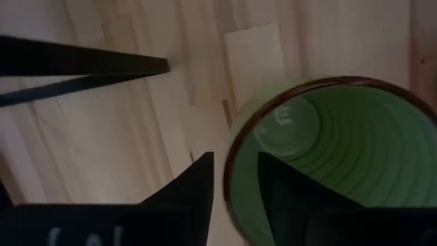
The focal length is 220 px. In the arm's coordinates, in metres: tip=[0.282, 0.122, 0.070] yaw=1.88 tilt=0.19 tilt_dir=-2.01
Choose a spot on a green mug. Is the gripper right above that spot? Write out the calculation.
Green mug: at (328, 157)
Spot straight below the gripper: (246, 126)
Gap right in the image ≈ 0.053 m
Gap up in the image ≈ -0.009 m
Image right, in the arm's axes = (cos(yaw), sin(yaw)) = (cos(1.88), sin(1.88)) = (-0.304, 0.953)
Image up, in the arm's axes = (-sin(yaw), cos(yaw)) = (-0.953, -0.304)
Move = gap right × image right + gap up × image up = 0.053 × (-0.304, 0.953) + (-0.009) × (-0.953, -0.304) = (-0.008, 0.053) m
Target = tip + move = (0.282, 0.122) + (-0.008, 0.053) = (0.274, 0.175) m
Length of the move = √((-0.008)² + 0.053²) = 0.054 m
Lined up (within 0.02 m)? 0.054 ≥ 0.02, so no
